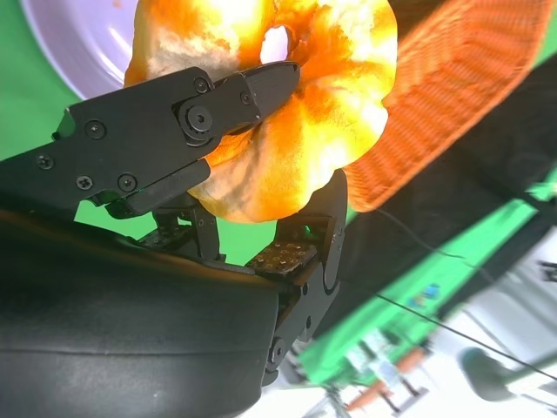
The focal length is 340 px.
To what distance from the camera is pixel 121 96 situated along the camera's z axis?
68mm

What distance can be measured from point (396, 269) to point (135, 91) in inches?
33.01

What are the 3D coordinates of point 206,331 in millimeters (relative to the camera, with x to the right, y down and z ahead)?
(-14, 24, 64)

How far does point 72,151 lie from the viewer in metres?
0.063

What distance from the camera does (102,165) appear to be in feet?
0.220

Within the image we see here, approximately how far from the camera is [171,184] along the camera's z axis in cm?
7.7

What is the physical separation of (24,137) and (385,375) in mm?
830

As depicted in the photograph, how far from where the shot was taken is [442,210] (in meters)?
0.843

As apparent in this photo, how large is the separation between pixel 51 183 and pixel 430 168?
947 millimetres

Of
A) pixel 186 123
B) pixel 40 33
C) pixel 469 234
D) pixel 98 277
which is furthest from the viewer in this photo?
pixel 469 234

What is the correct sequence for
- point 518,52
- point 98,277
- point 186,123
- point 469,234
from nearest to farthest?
point 98,277 < point 186,123 < point 518,52 < point 469,234

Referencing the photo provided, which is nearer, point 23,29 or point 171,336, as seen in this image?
point 171,336

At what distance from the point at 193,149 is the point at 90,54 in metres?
0.192

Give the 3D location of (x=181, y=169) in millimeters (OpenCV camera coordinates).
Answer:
(-23, -9, 78)

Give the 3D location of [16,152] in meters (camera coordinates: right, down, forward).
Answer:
(-0.188, -0.039, 0.237)

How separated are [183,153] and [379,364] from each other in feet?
2.825

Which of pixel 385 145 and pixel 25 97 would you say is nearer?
pixel 25 97

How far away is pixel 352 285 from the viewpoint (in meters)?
0.856

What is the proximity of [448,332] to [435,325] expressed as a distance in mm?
488

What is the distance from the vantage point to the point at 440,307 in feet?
3.763

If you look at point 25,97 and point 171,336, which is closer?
point 171,336

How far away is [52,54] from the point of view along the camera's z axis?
197 mm

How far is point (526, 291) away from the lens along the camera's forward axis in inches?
54.89
